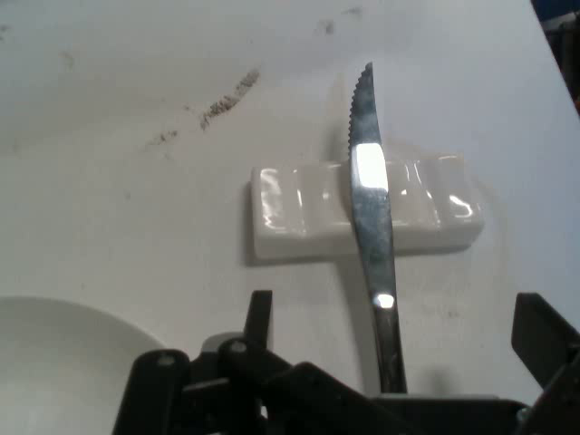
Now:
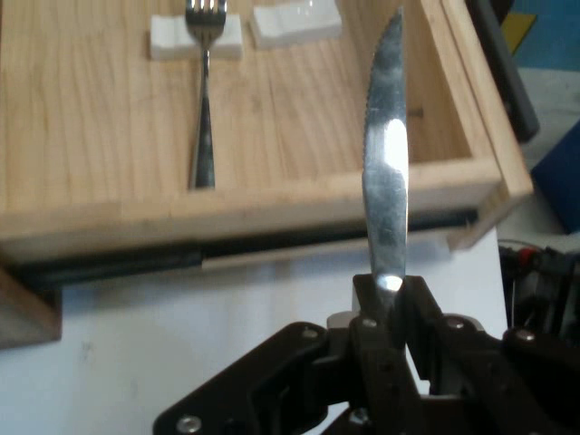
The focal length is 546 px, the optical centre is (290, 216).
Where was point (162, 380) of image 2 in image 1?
[93, 51]
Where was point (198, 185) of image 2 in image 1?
out of view
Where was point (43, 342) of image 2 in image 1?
out of view
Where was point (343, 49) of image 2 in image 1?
out of view
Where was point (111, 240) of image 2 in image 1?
out of view
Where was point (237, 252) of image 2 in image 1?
out of view
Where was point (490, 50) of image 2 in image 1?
out of view
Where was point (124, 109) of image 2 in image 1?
out of view
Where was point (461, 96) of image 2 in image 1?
out of view
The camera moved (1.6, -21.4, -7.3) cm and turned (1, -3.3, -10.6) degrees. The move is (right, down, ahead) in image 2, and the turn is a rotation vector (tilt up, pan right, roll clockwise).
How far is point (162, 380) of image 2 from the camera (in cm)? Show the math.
In image 1: (93, 51)
Lens distortion: small
Corrected for the turn = (93, 51) rotated by (-1, 3.3, 10.6) degrees = (160, 34)
Parallax in y = 34 − 380 = -346 px
Pixels from centre = 34 − 216 = -182 px
Depth = (focal length × move down − pixels from centre × move ahead) ÷ parallax = (546 × (-21.4) − (-182) × (-7.3)) ÷ (-346) = (-11684.4 − 1328.6) ÷ (-346) = -13013 ÷ (-346) = 37.6 cm
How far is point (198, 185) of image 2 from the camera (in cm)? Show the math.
In image 1: out of view, so can't triangulate
Depth by eye ≈ 40.6 cm
